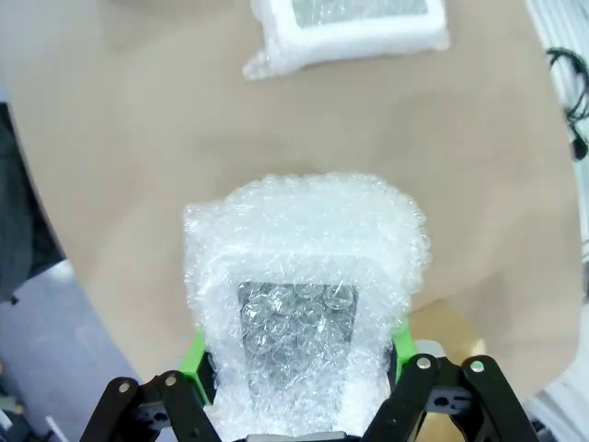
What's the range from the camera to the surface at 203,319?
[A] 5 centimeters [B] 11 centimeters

B

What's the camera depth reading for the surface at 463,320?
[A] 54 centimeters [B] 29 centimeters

B

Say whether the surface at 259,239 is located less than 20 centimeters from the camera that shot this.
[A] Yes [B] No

A

